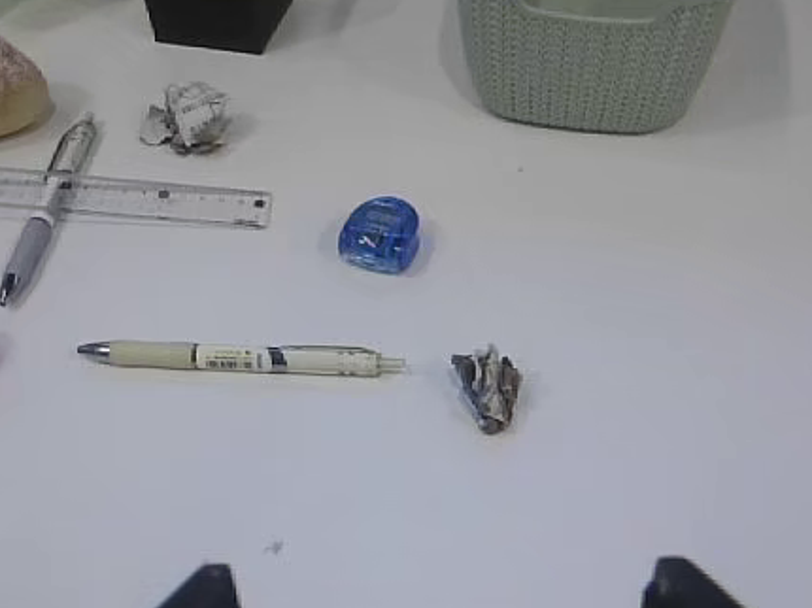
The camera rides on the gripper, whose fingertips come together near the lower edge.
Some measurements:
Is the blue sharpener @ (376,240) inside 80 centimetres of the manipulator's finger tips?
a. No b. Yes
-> b
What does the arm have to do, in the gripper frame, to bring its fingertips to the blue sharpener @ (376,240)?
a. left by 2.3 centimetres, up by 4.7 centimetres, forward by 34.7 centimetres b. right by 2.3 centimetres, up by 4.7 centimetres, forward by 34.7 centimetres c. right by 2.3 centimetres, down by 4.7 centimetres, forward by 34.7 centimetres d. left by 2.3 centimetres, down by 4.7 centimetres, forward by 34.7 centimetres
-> d
